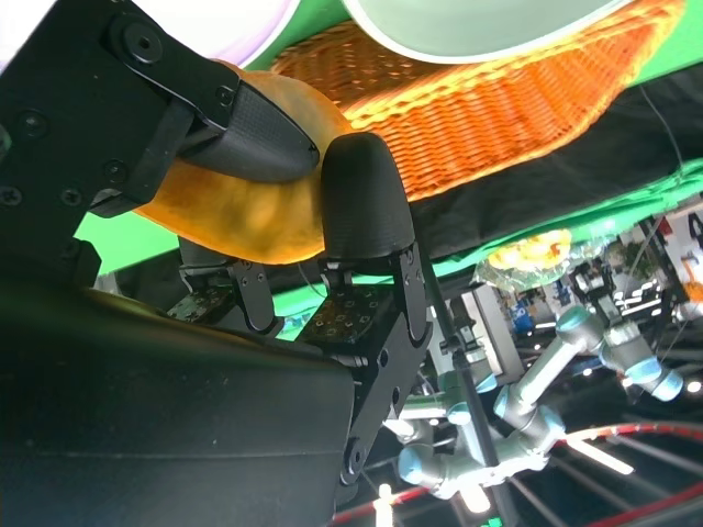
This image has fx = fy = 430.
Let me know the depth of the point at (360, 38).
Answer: Roughly 10.2 inches.
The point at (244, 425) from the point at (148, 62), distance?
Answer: I get 2.3 inches.
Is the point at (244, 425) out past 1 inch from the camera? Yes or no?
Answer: yes
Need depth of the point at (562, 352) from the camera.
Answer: Roughly 44.6 inches from the viewpoint.
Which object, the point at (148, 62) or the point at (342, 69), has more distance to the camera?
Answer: The point at (342, 69) is the more distant one.
